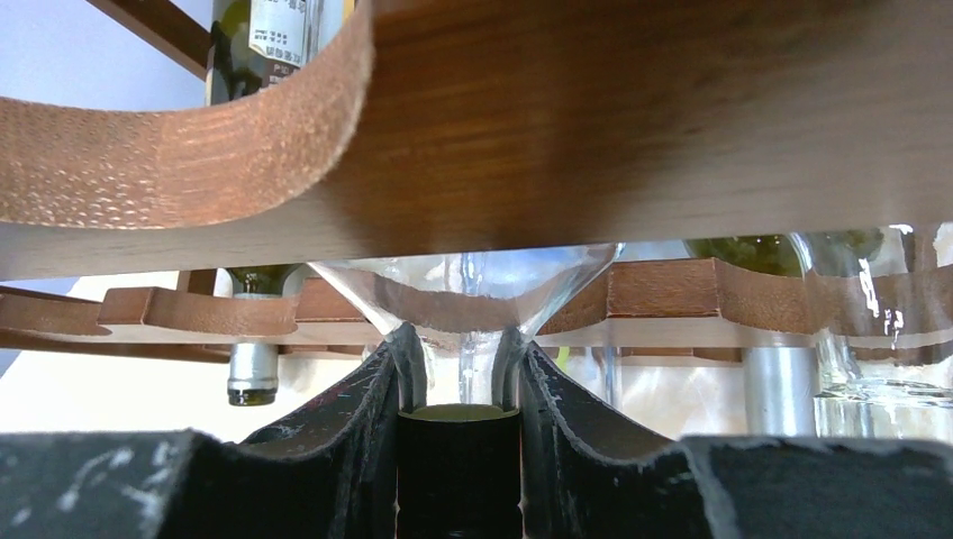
Sorting by position in the frame with the highest in the image listed first, which of the bottle seen at 269,38 or the scalloped rail seen at 677,305 comes first?
Answer:
the bottle
If the scalloped rail seen at 677,305 were moved to exactly where the bottle seen at 269,38 is, would it look smaller in the photo?
Answer:
yes
Switching this landscape shot to portrait by rotating it 90 degrees to the left, is the bottle seen at 269,38 below or above the scalloped rail seen at 677,305?
Answer:
below
To shift a digital zoom from framing the bottle seen at 269,38 to framing the scalloped rail seen at 677,305, which horizontal direction must the view pan in the image, right or left?
Answer:
right
